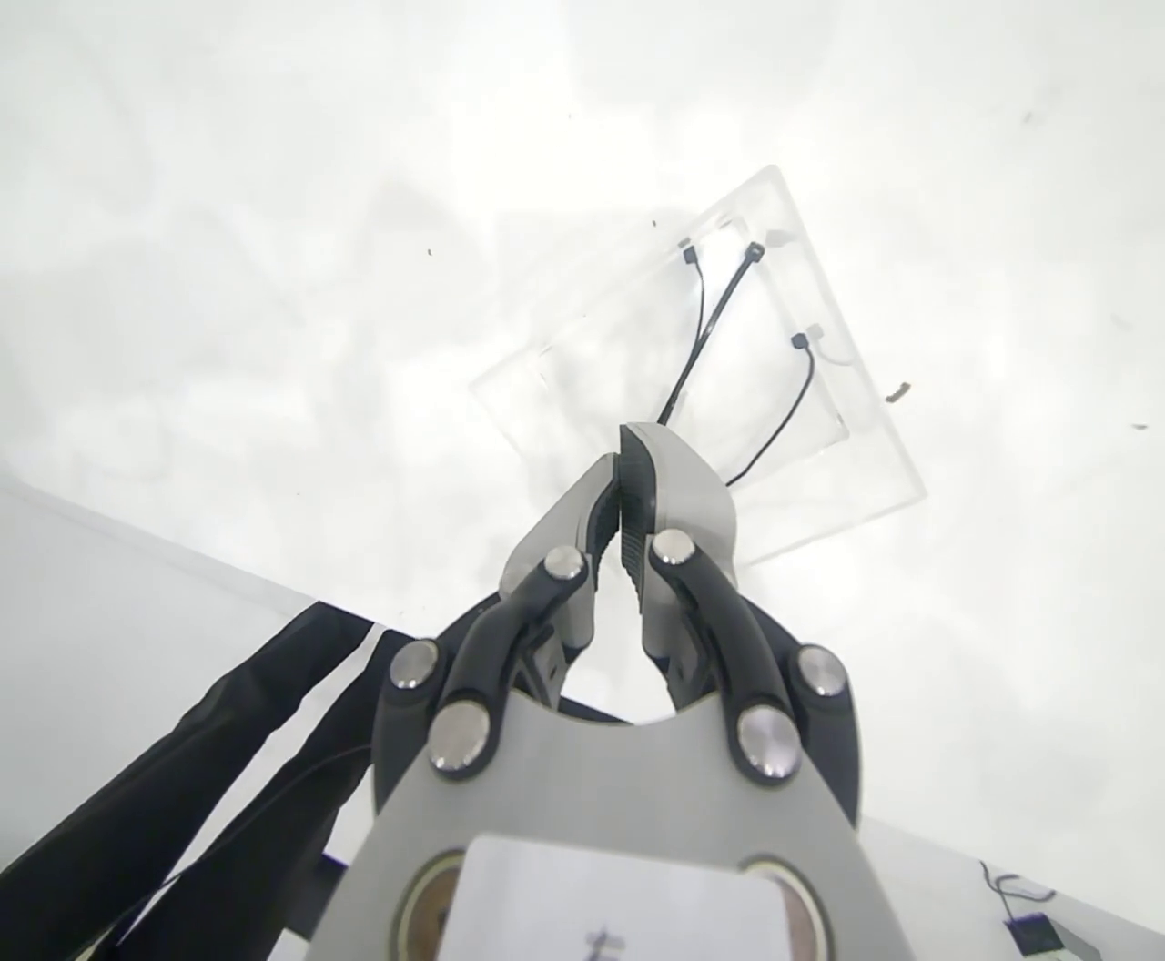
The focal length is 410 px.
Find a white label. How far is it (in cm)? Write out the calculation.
Position in the image: (528, 899)
Endpoints: (454, 898), (782, 898)
Size in pixels = 782 − 454 = 328 px
True size ≈ 3.8 cm
Depth = focal length × true size ÷ size in pixels = 410 × 3.8 ÷ 328 = 4.8 cm
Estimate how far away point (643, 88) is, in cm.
11.5
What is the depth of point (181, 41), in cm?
12.5
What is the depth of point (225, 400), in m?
0.17
